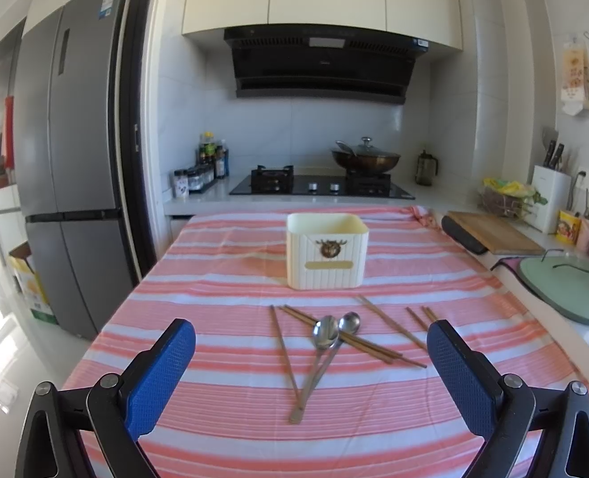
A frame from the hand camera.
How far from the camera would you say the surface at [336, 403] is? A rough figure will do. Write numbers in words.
three hundred five millimetres
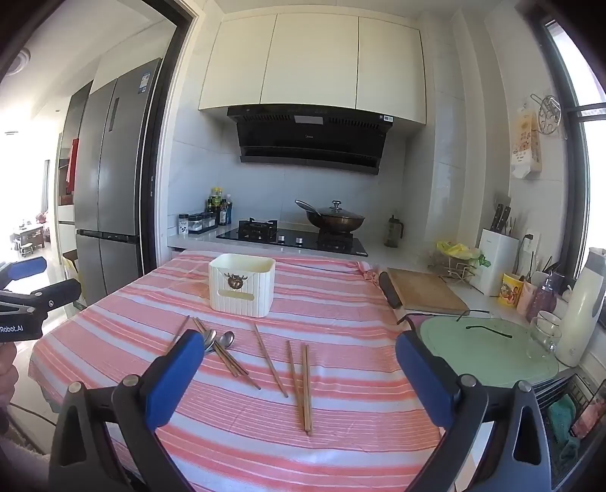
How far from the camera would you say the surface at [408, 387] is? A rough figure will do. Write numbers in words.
three hundred fifty-four millimetres
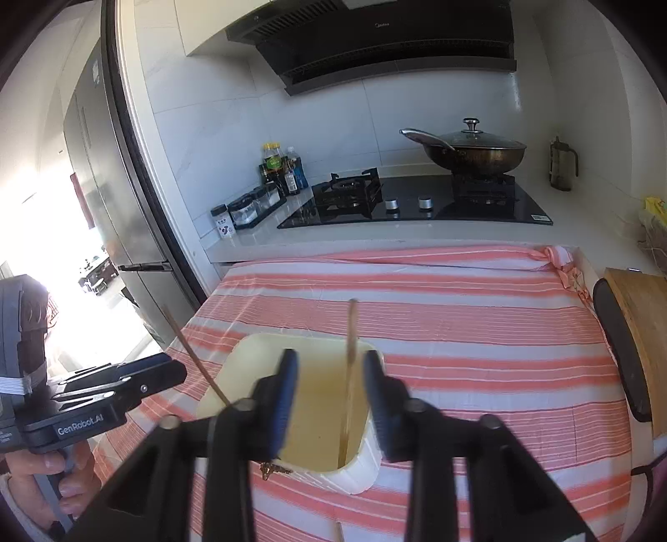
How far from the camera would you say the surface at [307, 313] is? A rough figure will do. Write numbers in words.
four hundred seventy-one millimetres
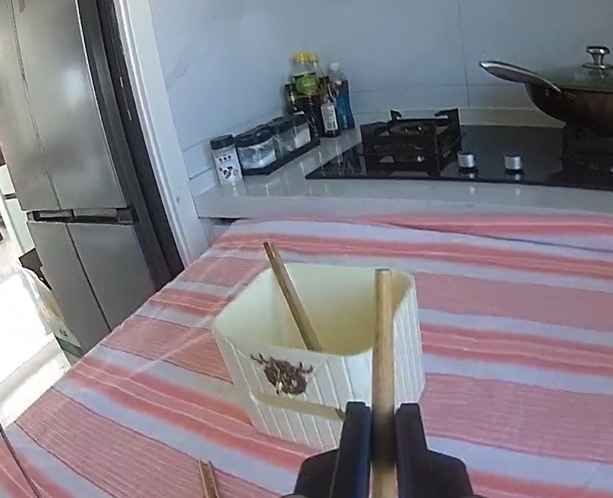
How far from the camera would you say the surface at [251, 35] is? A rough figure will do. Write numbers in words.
one thousand one hundred thirty-eight millimetres
